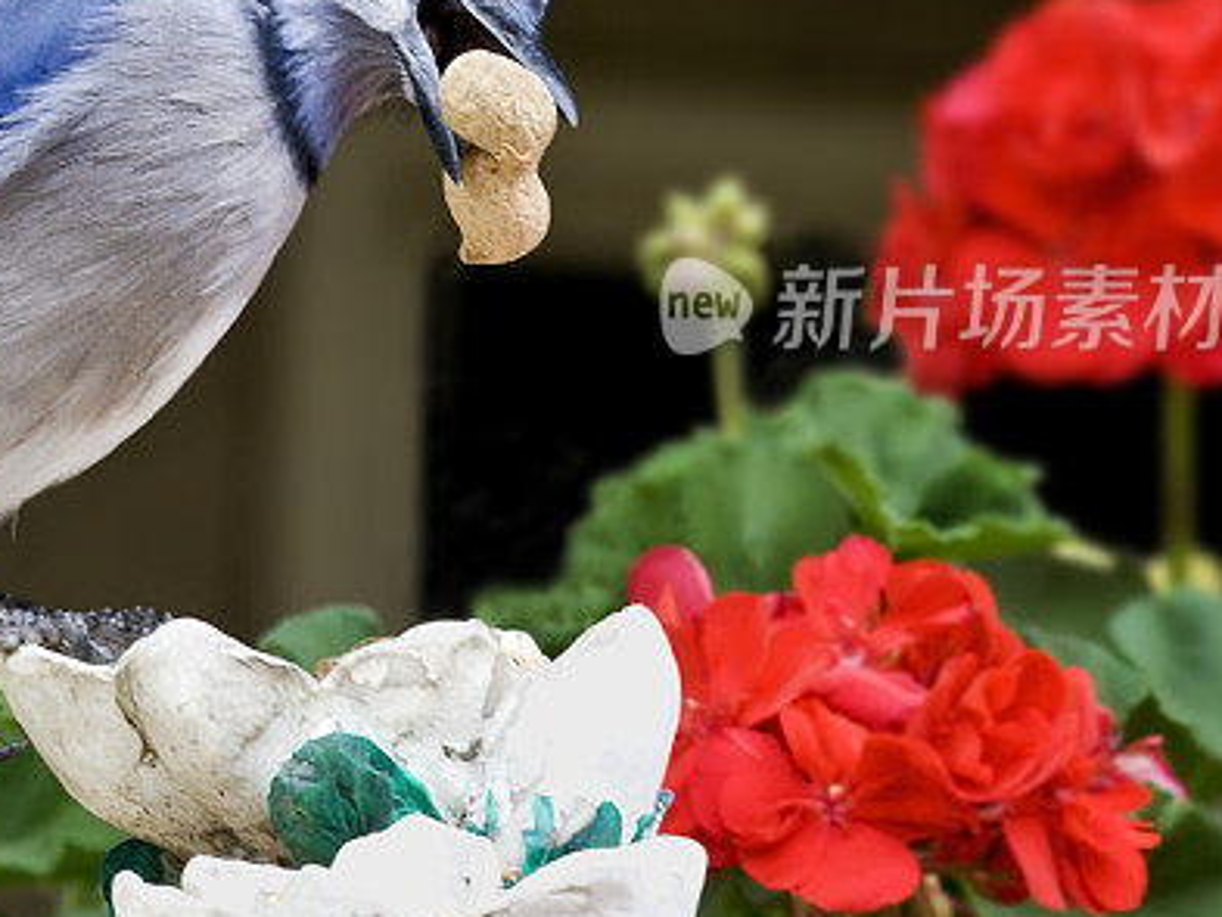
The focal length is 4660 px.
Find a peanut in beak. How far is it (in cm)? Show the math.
Position in the image: (499, 156)
Edges: (492, 54), (502, 262)
Span in the image = √((502 - 492)² + (262 - 54)²) = 208 px
True span ≈ 3.1 cm
Depth = focal length · true span / span in the image = 4660 · 3.1 / 208 = 69.5 cm
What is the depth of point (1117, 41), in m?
0.908
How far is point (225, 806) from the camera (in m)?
0.650
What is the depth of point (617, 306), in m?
0.910
